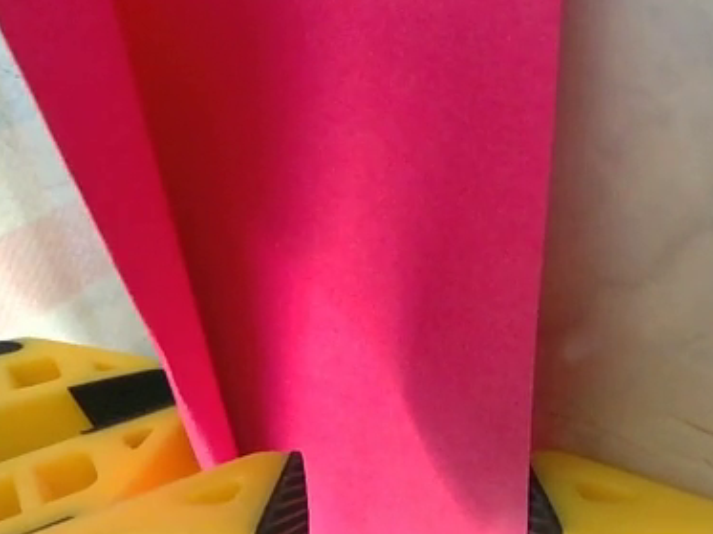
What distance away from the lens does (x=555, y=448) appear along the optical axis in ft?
0.30

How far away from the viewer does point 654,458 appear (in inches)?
3.19

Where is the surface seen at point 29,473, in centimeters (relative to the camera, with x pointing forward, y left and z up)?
(14.1, 5.9, -3.7)

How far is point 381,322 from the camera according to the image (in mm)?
95

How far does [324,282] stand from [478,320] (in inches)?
0.91

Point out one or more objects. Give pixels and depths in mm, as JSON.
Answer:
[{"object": "paper", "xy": [346, 129], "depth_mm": 83}]

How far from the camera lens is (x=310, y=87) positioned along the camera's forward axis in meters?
0.08

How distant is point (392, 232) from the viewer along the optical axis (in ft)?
0.28

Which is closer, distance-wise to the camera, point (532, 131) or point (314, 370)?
point (532, 131)

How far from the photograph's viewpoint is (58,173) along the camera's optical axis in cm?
16.6

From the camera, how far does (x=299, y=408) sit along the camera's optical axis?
0.12m

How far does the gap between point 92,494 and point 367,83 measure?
0.312 feet

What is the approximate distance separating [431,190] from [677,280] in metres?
0.03

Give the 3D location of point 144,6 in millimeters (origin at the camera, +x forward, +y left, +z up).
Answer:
(96, 27, 34)

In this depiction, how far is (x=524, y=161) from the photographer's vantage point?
0.234 feet

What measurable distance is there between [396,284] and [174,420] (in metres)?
0.08

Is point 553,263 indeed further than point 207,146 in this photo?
No
